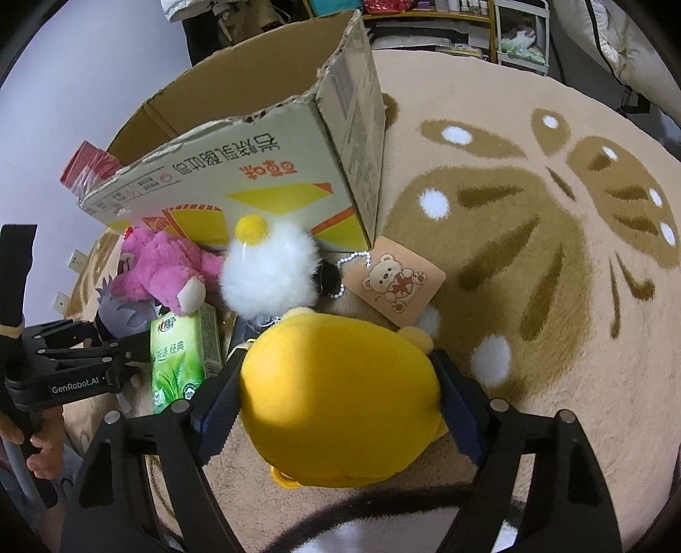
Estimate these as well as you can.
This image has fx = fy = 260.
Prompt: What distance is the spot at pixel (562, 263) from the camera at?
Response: 12.3cm

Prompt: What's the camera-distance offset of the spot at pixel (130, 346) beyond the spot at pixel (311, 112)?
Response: 7.2cm

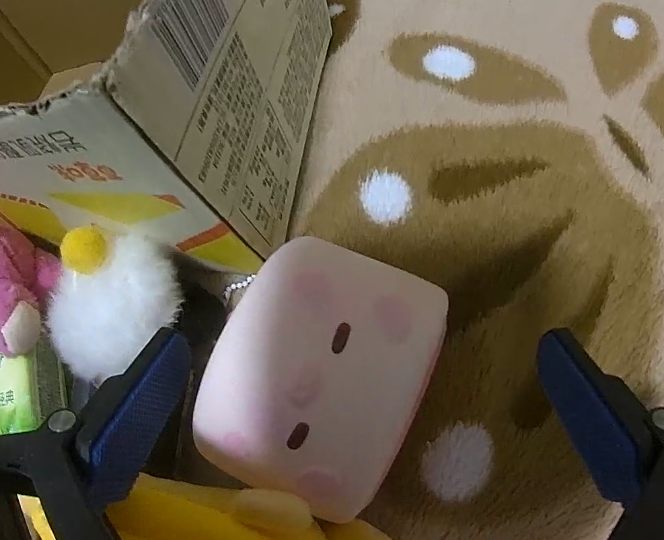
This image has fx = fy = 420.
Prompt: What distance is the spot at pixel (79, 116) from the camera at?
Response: 6.8cm

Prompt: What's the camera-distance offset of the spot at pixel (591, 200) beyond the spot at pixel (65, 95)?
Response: 8.1cm

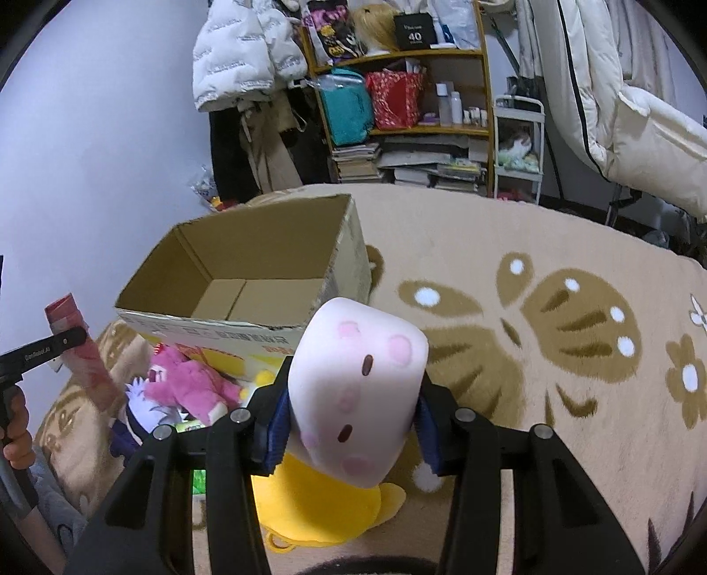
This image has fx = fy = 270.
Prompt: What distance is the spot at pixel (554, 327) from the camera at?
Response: 21.9cm

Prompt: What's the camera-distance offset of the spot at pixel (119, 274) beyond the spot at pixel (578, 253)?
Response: 59.6cm

